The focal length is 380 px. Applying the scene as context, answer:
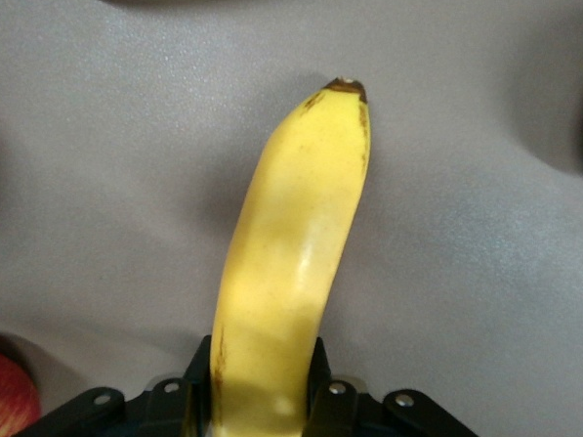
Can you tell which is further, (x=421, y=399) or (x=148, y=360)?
(x=148, y=360)

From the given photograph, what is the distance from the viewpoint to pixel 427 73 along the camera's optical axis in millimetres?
143

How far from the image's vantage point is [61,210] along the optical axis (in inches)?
5.93

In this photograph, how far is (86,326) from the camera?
16.0cm

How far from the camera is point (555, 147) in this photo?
15.0 centimetres

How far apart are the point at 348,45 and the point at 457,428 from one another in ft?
0.42

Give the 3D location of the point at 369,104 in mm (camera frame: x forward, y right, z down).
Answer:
(145, 30, -43)

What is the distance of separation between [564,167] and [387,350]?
10.4 centimetres

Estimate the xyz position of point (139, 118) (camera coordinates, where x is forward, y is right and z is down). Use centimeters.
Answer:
(14.4, -5.8, -3.8)

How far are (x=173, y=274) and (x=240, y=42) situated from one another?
95 millimetres

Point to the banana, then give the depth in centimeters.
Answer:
[293,243], 11.9 centimeters

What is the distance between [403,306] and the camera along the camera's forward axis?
162 millimetres

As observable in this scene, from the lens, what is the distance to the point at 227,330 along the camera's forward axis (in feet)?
0.40

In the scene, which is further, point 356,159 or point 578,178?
point 578,178

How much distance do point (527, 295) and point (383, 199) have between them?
77 mm

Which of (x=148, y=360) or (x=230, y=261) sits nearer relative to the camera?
(x=230, y=261)

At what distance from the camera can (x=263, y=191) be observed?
0.12 metres

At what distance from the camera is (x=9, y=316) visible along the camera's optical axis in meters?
0.16
